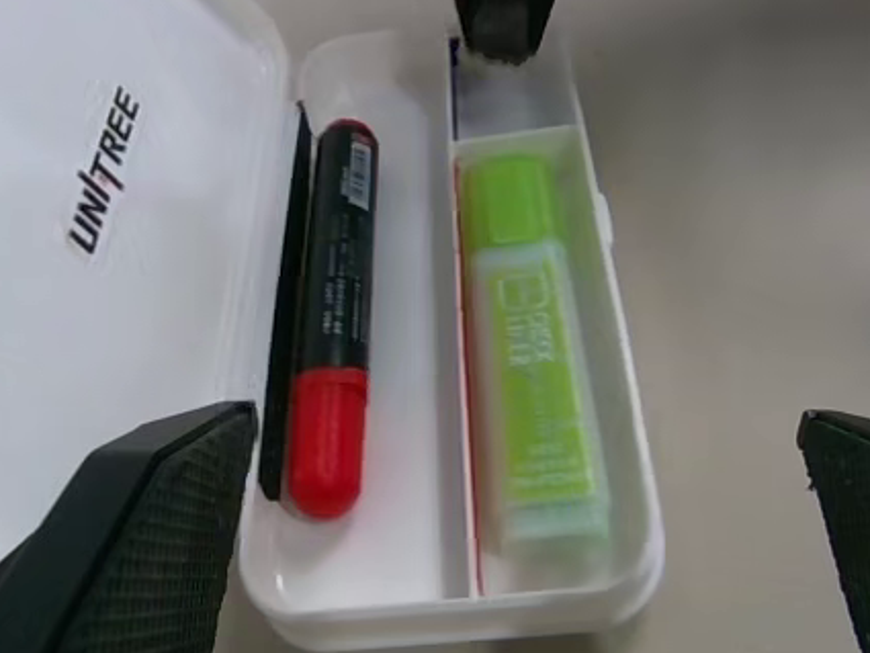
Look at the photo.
depth of the red marker: 0.175 metres.
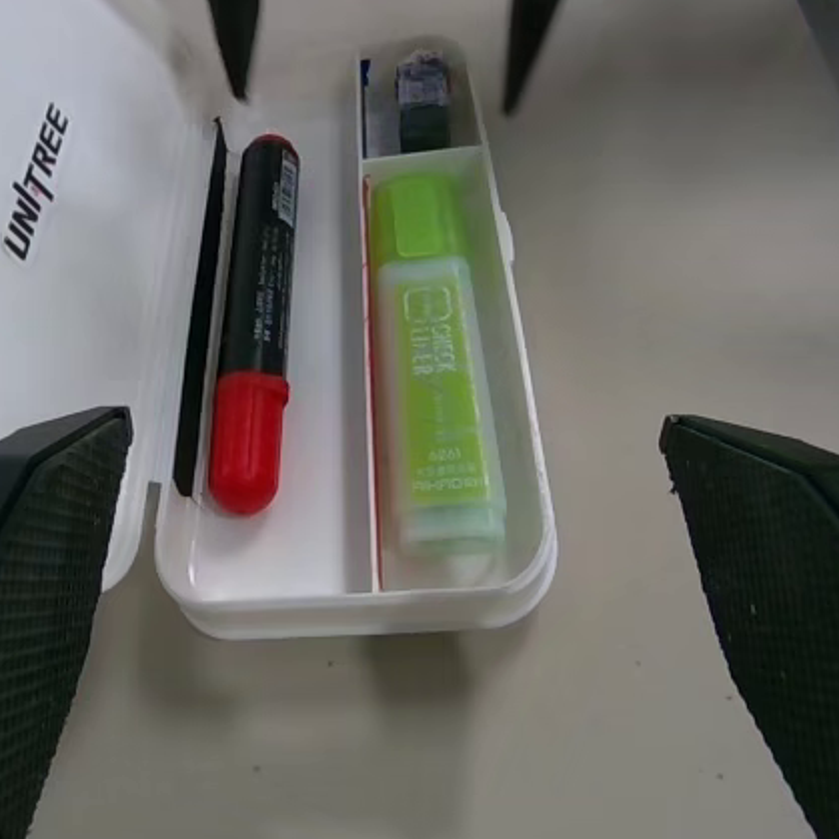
depth of the red marker: 0.182 metres.
